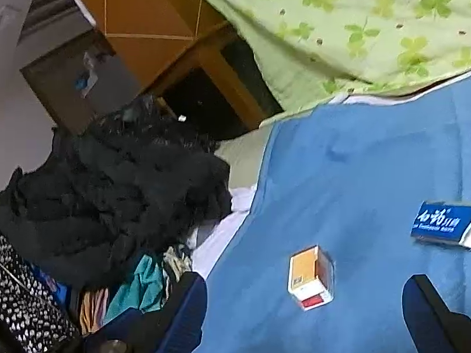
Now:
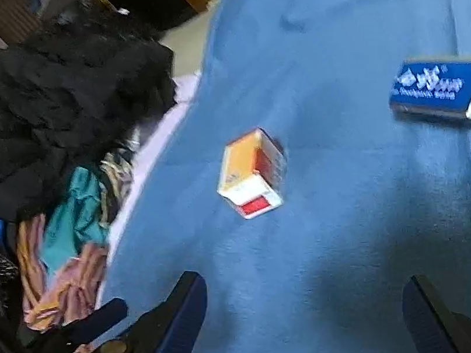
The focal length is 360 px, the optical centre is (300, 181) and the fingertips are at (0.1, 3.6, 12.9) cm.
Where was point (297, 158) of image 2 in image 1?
[342, 268]
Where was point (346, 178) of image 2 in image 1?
[378, 283]
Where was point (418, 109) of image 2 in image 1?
[429, 239]
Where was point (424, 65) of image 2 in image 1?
[436, 207]
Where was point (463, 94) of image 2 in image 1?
[459, 228]
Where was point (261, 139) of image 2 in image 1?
[318, 253]
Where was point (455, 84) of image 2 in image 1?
[454, 221]
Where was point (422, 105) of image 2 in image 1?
[432, 235]
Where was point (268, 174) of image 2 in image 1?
[324, 279]
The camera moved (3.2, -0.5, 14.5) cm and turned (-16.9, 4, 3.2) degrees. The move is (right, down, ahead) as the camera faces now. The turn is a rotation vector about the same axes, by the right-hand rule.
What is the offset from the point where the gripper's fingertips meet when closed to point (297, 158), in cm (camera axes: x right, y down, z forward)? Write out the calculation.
In image 1: (342, 268)
Lens distortion: too large to triangulate
Depth by eye ≈ 38.1 cm
Right of the camera = (x - centre x) * depth / focal length = (297 - 300) * 38.1 / 360 = -0.3 cm
Down from the camera = (y - centre y) * depth / focal length = (158 - 181) * 38.1 / 360 = -2.4 cm
Offset = (right, down, depth) - fingertips = (-0.3, -2.4, 38.1) - (0.1, 3.6, 12.9) = (-0.4, -6.0, 25.2) cm
Would the fingertips close on that exact spot? no
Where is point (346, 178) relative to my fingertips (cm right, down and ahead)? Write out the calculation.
In image 1: (378, 283)
Lens distortion: small
Without the rotation = (378, 283) rotated by (16.9, -4, -3.2) degrees = (352, 170)
Disparity in y = 170 - 178 = -8 px, too small to triangulate
Depth by eye ≈ 31.9 cm
Right of the camera = (x - centre x) * depth / focal length = (346 - 300) * 31.9 / 360 = 4.1 cm
Down from the camera = (y - centre y) * depth / focal length = (178 - 181) * 31.9 / 360 = -0.3 cm
Offset = (right, down, depth) - fingertips = (4.1, -0.3, 31.9) - (0.1, 3.6, 12.9) = (4.0, -3.9, 19.0) cm
Would the fingertips close on that exact spot? no
